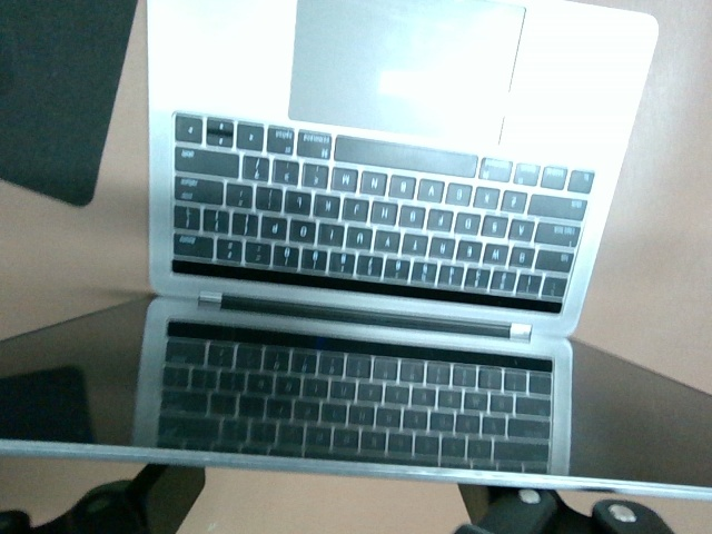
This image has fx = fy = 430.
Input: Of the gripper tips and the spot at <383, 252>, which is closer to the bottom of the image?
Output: The gripper tips.
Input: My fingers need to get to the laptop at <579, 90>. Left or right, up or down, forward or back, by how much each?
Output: Right 148 mm / up 166 mm / forward 120 mm.
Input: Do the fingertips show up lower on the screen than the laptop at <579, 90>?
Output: Yes.
